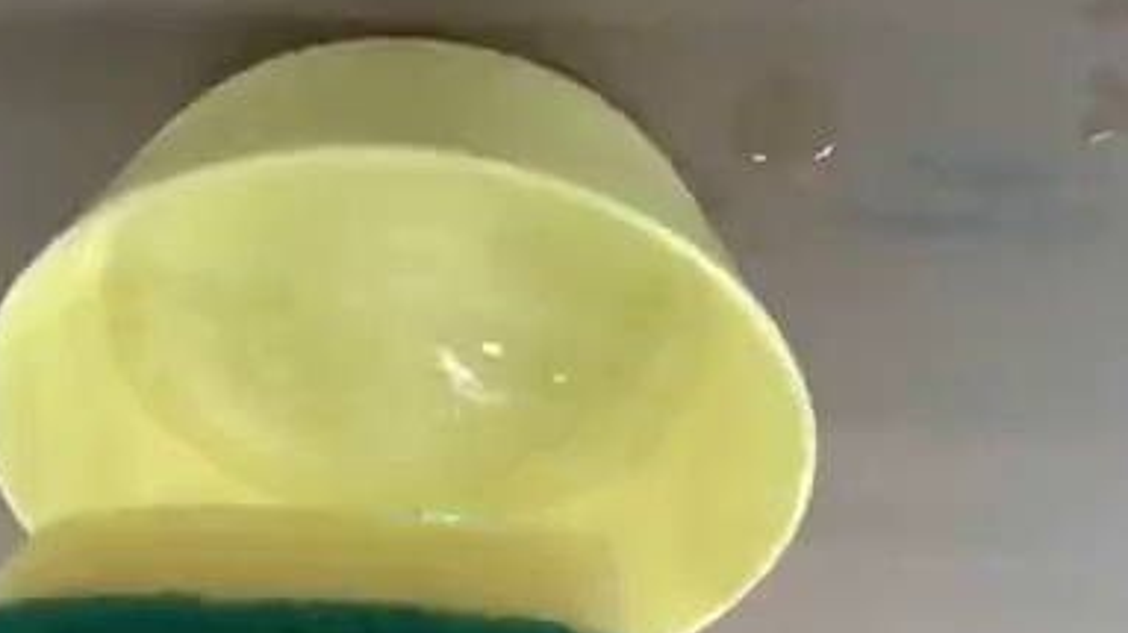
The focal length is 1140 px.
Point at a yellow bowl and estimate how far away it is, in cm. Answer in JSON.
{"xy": [404, 278], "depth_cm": 18.5}
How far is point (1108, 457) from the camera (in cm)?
21.6
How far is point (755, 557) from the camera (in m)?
0.168
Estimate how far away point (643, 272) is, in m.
0.178
